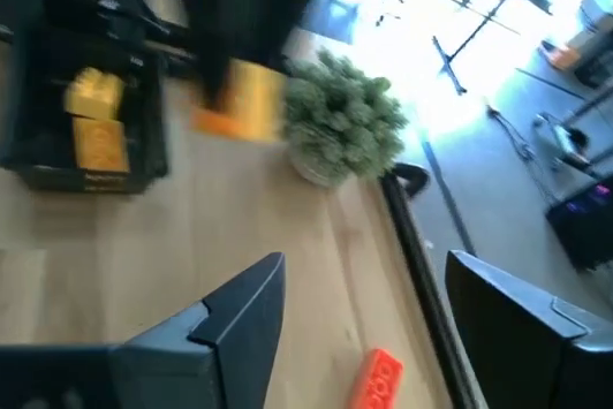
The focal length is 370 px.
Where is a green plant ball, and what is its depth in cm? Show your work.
Position in the image: (345, 107)
Edges: (326, 49), (357, 175)
Span in pixels = sqrt((357 - 326)**2 + (175 - 49)**2) = 130 px
Physical span ~ 13.8 cm
Depth = focal length * physical span / span in pixels = 370 * 13.8 / 130 = 39.3 cm
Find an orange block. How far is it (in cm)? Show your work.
Position in the image: (376, 380)
Edges: (357, 376), (398, 388)
Span in pixels = sqrt((398 - 357)**2 + (388 - 376)**2) = 43 px
Physical span ~ 4.0 cm
Depth = focal length * physical span / span in pixels = 370 * 4.0 / 43 = 34.4 cm
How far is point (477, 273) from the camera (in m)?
0.088
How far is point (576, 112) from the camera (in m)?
3.264
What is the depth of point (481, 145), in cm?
263.3
